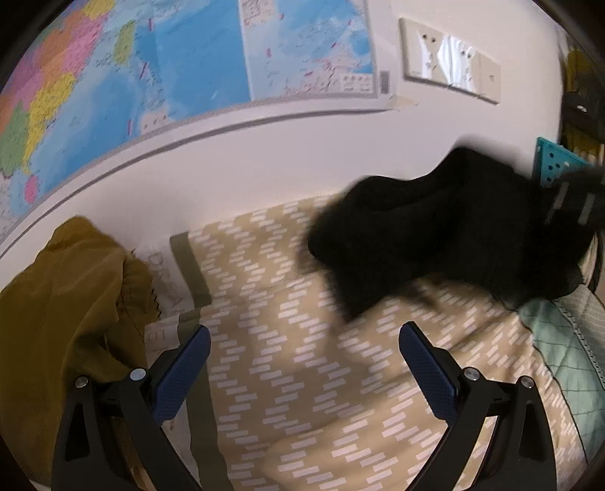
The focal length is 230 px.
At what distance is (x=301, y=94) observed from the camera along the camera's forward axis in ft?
0.585

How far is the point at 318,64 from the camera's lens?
162 millimetres

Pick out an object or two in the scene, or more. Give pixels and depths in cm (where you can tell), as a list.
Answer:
- patterned bed cover (287, 378): 15.2 cm
- teal perforated basket (556, 166)
- mint quilted cover (560, 359)
- map (159, 76)
- large black garment (446, 234)
- mustard-yellow garment (64, 310)

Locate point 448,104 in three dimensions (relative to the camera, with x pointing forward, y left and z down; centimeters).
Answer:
(21.7, -19.5, -20.8)

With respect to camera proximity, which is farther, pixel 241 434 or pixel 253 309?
pixel 253 309

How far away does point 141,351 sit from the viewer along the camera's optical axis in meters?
0.118

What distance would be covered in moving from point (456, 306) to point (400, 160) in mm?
185

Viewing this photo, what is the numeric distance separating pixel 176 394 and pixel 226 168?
0.194 meters

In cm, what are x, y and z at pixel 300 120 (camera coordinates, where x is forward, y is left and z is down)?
(19.5, 0.3, -13.2)

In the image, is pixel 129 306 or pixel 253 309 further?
pixel 253 309

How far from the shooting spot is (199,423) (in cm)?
12.4

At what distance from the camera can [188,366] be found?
0.082 meters

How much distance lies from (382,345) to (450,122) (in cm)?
30.3

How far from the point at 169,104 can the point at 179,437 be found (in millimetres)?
269

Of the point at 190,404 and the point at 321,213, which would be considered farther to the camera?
the point at 321,213

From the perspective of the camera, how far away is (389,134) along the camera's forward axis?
22.9 centimetres

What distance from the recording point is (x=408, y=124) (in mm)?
226

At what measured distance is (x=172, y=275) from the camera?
23.1 cm
